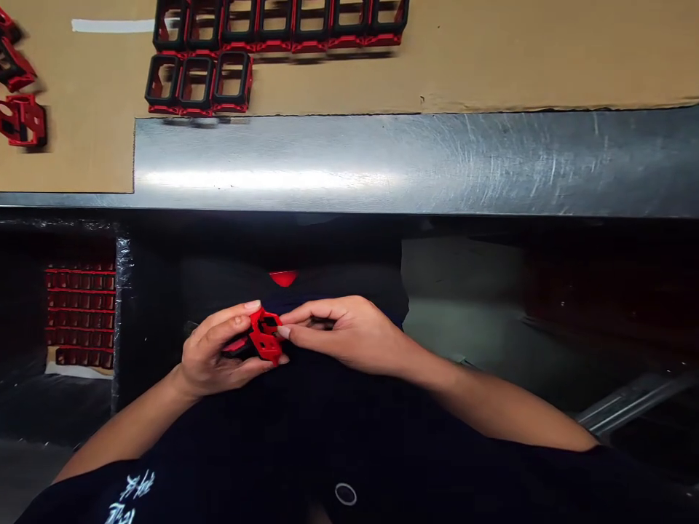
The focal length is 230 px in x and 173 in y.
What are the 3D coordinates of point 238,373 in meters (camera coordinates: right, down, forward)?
(-0.097, 0.139, 0.196)

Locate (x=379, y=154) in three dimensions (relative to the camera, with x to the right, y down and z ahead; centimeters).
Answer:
(2.7, -13.7, 24.3)

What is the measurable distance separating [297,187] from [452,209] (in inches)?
5.93

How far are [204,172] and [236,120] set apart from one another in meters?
0.074

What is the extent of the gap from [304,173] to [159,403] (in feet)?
1.132

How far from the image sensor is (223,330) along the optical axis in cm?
16.6

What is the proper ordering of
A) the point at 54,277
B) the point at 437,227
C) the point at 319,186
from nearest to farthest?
the point at 319,186 → the point at 54,277 → the point at 437,227

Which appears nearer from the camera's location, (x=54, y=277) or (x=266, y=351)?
(x=266, y=351)

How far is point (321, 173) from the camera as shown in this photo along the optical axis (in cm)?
23.0

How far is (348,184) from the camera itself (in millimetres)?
239

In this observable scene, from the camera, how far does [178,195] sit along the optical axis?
0.622ft

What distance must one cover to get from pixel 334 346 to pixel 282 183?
0.201 metres

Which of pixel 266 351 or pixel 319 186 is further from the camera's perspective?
pixel 319 186

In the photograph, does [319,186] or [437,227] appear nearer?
[319,186]

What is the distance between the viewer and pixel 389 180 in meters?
0.250

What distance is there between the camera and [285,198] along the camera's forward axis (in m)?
0.223

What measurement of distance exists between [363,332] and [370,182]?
182mm

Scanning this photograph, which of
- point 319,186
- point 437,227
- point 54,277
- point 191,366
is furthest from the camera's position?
point 437,227

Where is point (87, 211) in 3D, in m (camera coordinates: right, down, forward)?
(-0.378, -0.101, 0.231)

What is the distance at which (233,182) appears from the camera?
205 millimetres

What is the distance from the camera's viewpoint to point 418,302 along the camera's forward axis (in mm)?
1269

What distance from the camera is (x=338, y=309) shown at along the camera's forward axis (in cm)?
21.4

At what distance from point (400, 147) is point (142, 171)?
0.848 ft
